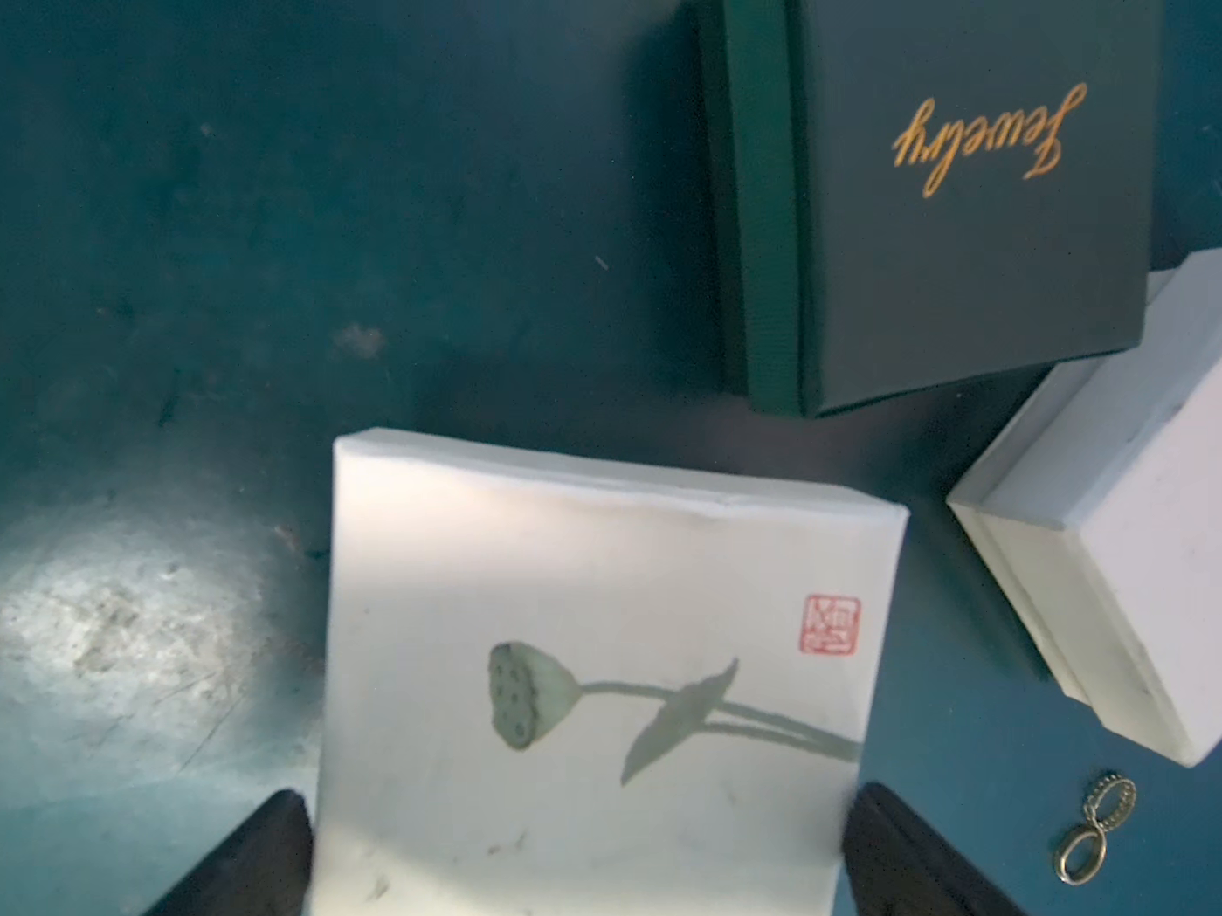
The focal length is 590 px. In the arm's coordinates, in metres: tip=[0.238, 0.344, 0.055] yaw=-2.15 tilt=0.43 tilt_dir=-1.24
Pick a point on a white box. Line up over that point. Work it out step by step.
White box: at (1173, 507)
Spot straight below the gripper: (565, 840)
Offset right in the image ≈ 0.151 m
Offset up in the image ≈ 0.045 m
Image right, in the arm's axes = (cos(yaw), sin(yaw)) = (cos(-2.15), sin(-2.15)) = (-0.547, -0.837)
Image up, in the arm's axes = (-sin(yaw), cos(yaw)) = (0.837, -0.547)
Move = offset right · image right + offset up · image up = 0.151 · (-0.547, -0.837) + 0.045 · (0.837, -0.547) = (-0.045, -0.151) m
Goal = tip + move = (0.238, 0.344) + (-0.045, -0.151) = (0.193, 0.193) m
Distance to move = √((-0.045)² + (-0.151)²) = 0.158 m
Lined up to begin with (within 0.02 m)? 0.158 ≥ 0.02, so no
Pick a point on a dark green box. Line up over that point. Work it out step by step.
Dark green box: at (935, 227)
Spot straight below the gripper: (565, 840)
Offset right in the image ≈ 0.074 m
Offset up in the image ≈ 0.097 m
Image right, in the arm's axes = (cos(yaw), sin(yaw)) = (cos(-2.15), sin(-2.15)) = (-0.547, -0.837)
Image up, in the arm's axes = (-sin(yaw), cos(yaw)) = (0.837, -0.547)
Move = offset right · image right + offset up · image up = 0.074 · (-0.547, -0.837) + 0.097 · (0.837, -0.547) = (0.041, -0.115) m
Goal = tip + move = (0.238, 0.344) + (0.041, -0.115) = (0.279, 0.229) m
Distance to move = √(0.041² + (-0.115)²) = 0.122 m
Lined up to begin with (within 0.02 m)? 0.122 ≥ 0.02, so no
